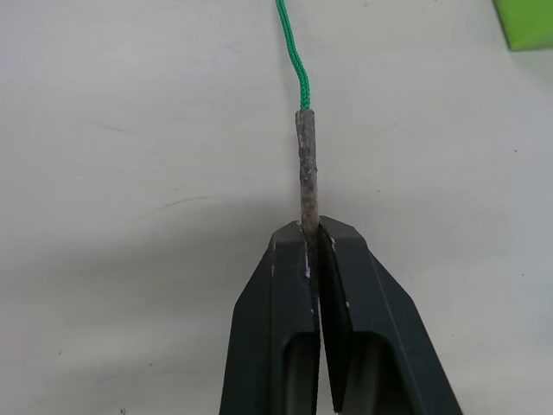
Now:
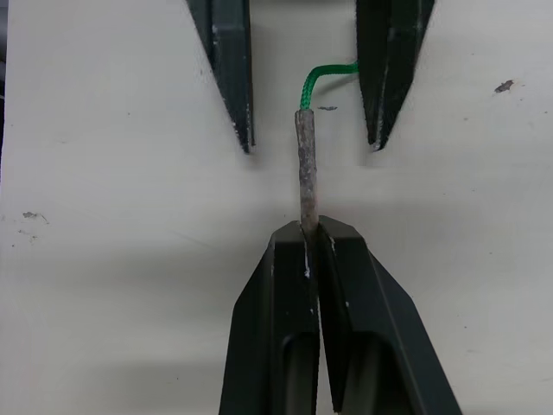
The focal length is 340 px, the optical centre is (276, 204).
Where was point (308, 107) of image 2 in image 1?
moved
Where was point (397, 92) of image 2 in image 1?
moved
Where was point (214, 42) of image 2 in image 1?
moved
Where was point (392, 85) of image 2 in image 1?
moved
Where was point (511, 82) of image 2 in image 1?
out of view
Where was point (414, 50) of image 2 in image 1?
moved
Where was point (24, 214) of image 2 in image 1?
out of view
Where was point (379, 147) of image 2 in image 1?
moved
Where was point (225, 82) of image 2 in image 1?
moved
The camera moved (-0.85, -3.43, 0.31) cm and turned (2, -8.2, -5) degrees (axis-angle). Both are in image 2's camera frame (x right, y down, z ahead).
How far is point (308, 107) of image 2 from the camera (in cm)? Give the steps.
Same point in image 1: it moved, so can't triangulate
Depth ~ 10.4 cm
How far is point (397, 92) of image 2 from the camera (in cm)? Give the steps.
Same point in image 1: it moved, so can't triangulate
Depth ~ 8.6 cm
